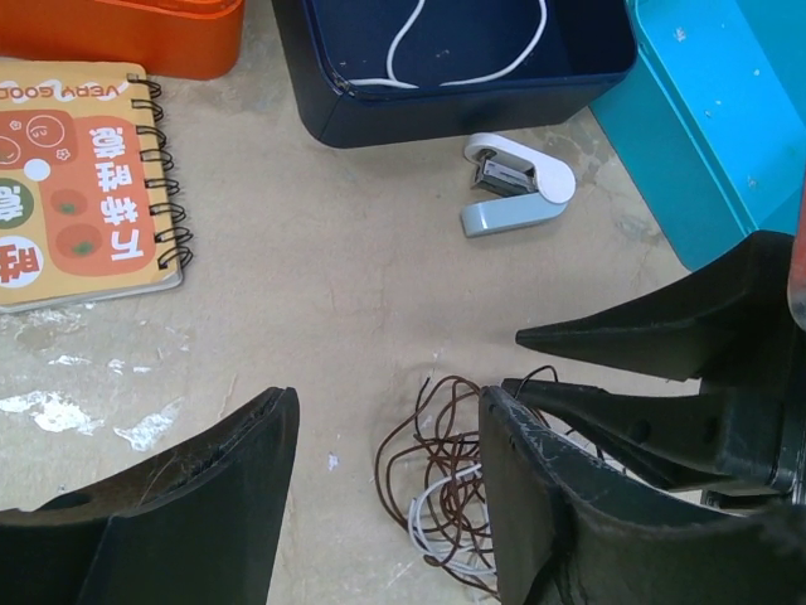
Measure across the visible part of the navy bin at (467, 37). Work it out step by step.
Real size ≈ 18.0 cm
Edge pixels: (290, 73), (626, 73)
Apparent size = 626 − 290 = 336 px
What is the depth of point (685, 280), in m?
0.177
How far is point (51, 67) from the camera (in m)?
0.238
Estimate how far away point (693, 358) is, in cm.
19.6
